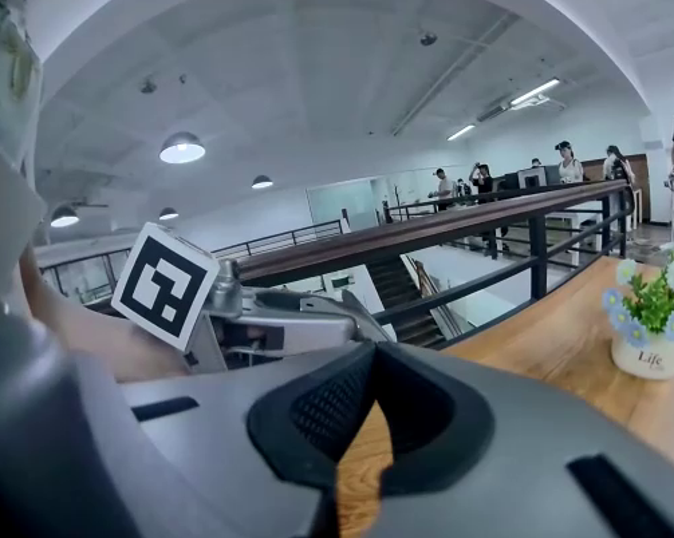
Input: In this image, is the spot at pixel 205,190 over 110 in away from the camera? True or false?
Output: True.
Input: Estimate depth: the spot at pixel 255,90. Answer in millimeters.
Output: 2633 mm.
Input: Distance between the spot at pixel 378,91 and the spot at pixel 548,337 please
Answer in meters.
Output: 4.557 m.
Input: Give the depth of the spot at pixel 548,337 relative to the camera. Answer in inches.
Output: 9.2 in.
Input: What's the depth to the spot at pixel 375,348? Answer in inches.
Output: 3.9 in.
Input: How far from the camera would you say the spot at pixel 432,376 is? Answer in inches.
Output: 2.7 in.
